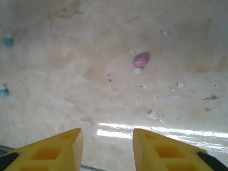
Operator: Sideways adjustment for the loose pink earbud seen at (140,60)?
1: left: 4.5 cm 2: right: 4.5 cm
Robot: 2: right: 4.5 cm
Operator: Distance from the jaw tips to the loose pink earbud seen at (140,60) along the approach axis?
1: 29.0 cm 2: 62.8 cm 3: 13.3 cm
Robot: 3: 13.3 cm
